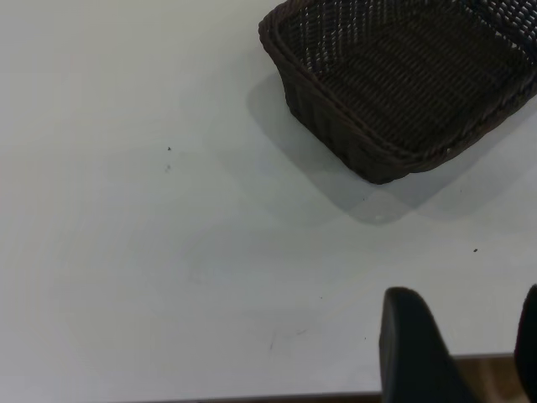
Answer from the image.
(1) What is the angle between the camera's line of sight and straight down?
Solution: 27 deg
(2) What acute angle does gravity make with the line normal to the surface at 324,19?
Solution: 79 deg
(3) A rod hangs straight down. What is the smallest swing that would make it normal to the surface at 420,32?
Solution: 8 deg
